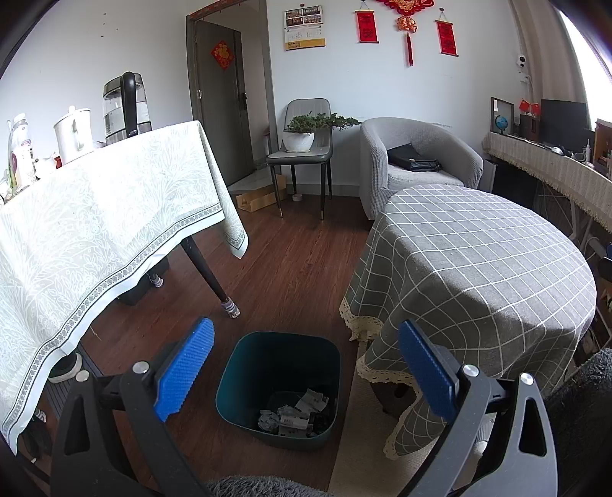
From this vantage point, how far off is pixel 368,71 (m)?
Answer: approximately 1.298 meters
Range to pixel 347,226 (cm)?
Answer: approximately 145.9 centimeters
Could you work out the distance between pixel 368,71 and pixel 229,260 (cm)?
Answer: approximately 163.9 centimeters
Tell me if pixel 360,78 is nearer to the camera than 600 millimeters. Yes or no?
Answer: no
